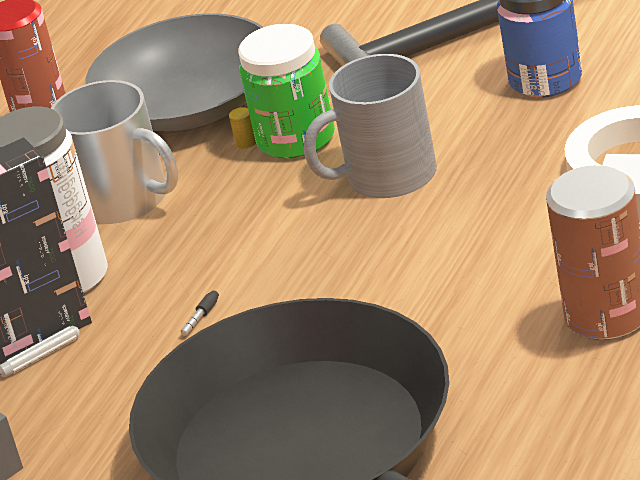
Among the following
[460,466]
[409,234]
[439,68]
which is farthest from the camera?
[439,68]

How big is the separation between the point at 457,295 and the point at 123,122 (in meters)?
0.33

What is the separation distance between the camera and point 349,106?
6.656ft

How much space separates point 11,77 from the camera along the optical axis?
2.19 metres

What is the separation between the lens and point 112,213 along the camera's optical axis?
6.924ft

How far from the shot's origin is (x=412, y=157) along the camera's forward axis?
6.751ft

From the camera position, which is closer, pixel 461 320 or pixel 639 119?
pixel 461 320

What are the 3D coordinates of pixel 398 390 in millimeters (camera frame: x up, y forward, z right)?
(-114, 1857, 59)

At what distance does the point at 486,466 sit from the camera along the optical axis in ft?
5.83

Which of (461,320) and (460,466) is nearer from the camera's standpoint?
(460,466)

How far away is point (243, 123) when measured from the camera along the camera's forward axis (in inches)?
85.05

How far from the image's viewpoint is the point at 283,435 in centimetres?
183.9

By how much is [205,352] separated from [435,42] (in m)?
0.48

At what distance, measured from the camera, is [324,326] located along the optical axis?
1.90 metres

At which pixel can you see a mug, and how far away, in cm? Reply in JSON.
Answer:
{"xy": [117, 149], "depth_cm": 207.6}

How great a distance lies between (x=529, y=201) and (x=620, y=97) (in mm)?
163

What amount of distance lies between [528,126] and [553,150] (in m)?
0.05

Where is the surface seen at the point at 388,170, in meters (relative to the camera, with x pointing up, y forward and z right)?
(0.058, 2.057, 0.057)
